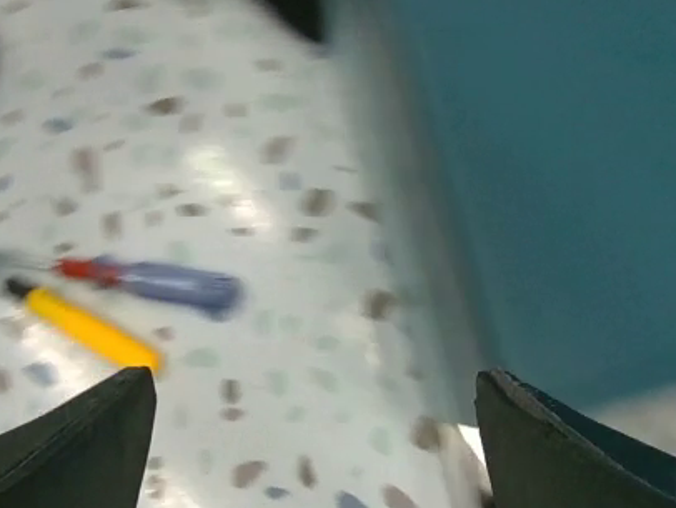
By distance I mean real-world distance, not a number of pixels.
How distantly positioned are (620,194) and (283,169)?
0.214 m

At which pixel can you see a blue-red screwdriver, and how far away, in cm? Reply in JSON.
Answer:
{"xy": [154, 282], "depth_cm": 36.4}

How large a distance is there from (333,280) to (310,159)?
7.5 centimetres

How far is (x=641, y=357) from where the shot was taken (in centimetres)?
21.6

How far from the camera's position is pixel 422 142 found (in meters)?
0.241

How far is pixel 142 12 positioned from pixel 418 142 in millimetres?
257

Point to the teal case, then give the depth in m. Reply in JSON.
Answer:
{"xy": [605, 107], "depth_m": 0.236}

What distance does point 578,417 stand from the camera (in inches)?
4.28

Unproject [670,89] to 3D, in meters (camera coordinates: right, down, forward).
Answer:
(0.117, -0.058, 0.238)

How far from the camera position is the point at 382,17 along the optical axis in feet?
0.830

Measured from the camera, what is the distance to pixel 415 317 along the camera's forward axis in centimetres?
37.8

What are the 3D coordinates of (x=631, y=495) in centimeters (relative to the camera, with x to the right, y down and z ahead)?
(3.4, 2.8, 7.5)

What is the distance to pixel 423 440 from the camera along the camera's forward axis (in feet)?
1.191

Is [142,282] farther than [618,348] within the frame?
Yes

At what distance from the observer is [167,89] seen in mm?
406

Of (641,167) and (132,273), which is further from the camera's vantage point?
(132,273)

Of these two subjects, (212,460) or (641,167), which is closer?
(641,167)

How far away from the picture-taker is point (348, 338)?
37.5 centimetres

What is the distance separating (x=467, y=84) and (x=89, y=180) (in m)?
0.249
